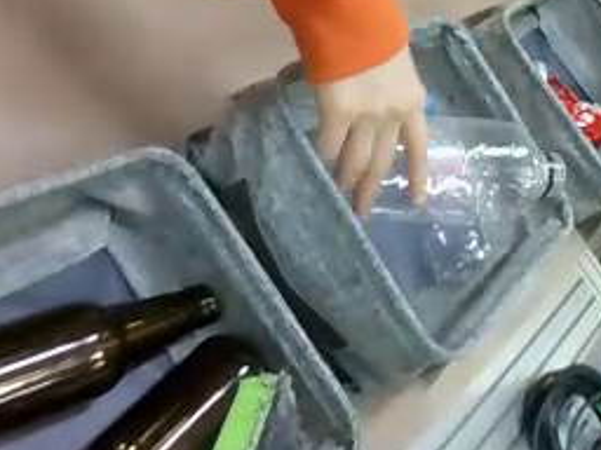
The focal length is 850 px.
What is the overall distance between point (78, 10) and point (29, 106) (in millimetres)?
105

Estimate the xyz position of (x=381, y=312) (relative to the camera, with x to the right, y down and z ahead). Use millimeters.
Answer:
(49, 54, 520)

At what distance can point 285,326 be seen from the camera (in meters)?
0.49

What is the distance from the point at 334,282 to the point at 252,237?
63 millimetres

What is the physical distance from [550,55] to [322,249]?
0.60m

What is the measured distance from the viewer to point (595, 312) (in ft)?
3.46

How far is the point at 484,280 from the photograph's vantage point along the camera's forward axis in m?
0.69

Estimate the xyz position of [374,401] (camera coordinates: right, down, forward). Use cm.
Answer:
(5.4, 13.4, 63.0)

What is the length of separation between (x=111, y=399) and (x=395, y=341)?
17.6 centimetres

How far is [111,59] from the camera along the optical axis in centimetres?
61.6

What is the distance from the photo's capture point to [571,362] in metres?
0.97

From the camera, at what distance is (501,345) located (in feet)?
3.01

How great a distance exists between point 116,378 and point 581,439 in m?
0.60

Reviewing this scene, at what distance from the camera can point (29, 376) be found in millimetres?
426

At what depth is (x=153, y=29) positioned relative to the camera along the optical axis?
65.9 cm

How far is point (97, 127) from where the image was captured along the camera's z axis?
0.58 meters

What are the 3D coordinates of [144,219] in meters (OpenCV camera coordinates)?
(-0.095, -0.003, 0.514)
